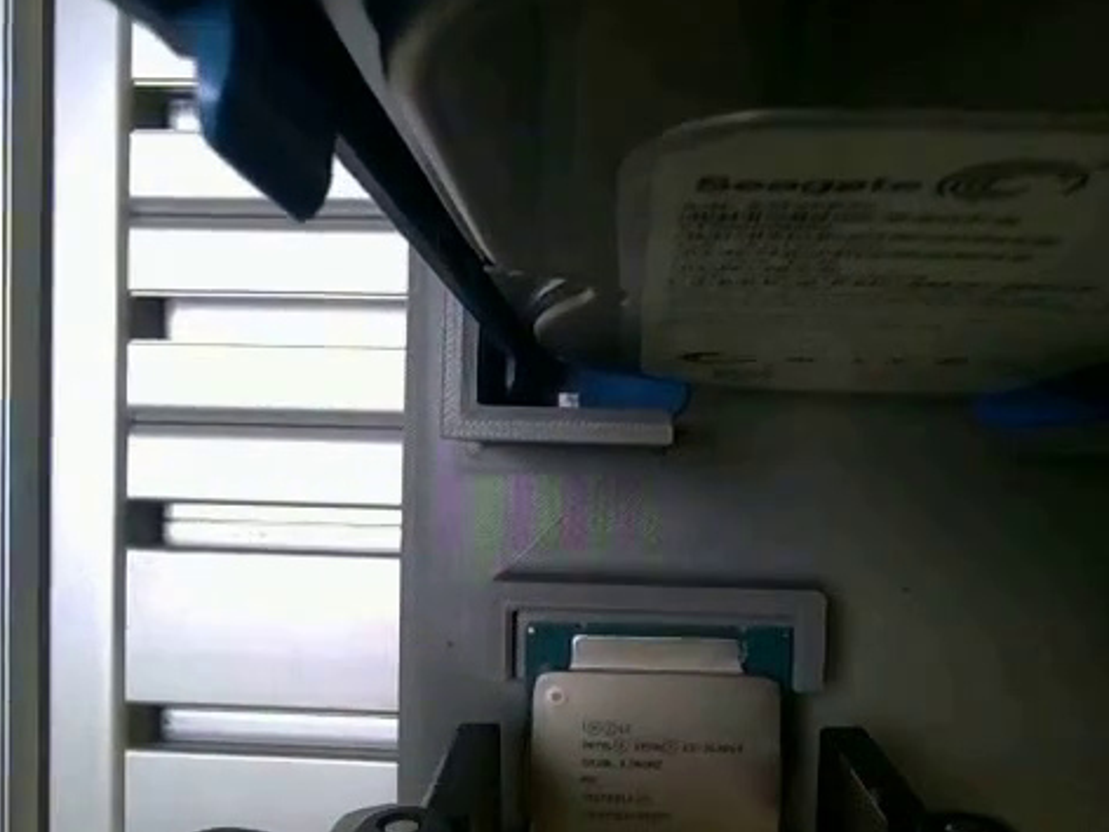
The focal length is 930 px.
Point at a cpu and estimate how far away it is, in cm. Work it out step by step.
Position in the image: (652, 776)
Endpoints: (526, 773), (782, 780)
Span in pixels = √((782 − 526)² + (780 − 773)²) = 256 px
Real span ≈ 4.2 cm
Depth = focal length × real span ÷ span in pixels = 930 × 4.2 ÷ 256 = 15.3 cm
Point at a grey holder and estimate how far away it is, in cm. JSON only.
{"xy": [661, 609], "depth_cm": 15.5}
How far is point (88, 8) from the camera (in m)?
0.173
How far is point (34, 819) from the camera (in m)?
0.178
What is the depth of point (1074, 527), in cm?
16.1
